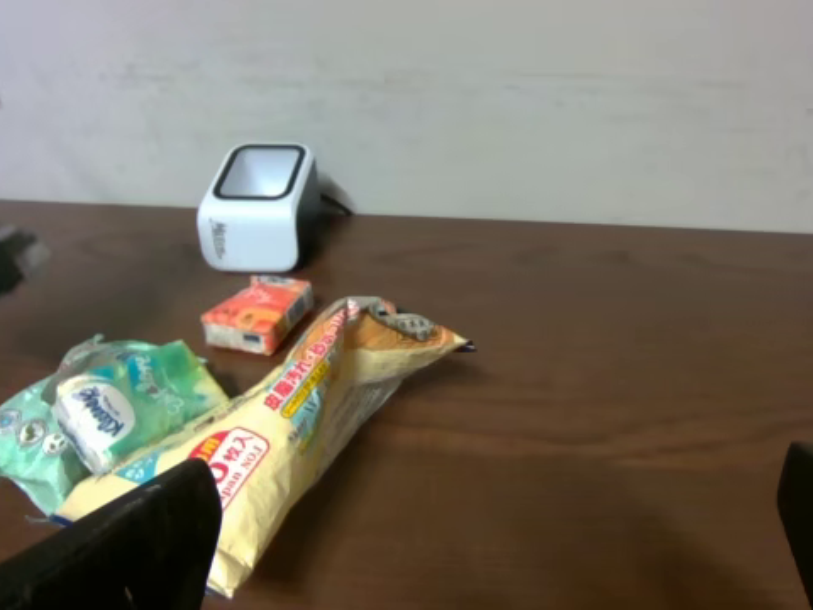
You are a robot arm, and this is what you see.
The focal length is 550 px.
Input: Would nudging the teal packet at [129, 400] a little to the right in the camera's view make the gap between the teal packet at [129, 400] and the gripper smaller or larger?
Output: smaller
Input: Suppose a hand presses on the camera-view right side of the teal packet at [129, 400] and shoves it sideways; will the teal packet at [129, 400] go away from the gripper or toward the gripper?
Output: away from the gripper
